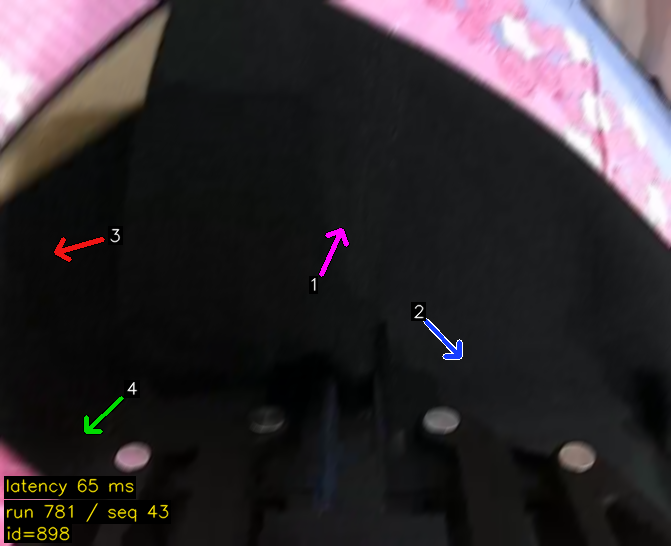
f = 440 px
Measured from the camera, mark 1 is 13.9 centimetres away.
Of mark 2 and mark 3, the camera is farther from mark 2.
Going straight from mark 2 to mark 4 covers 12.9 centimetres.
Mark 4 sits 10.7 centimetres from the camera.
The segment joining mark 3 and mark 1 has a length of 9.0 centimetres.
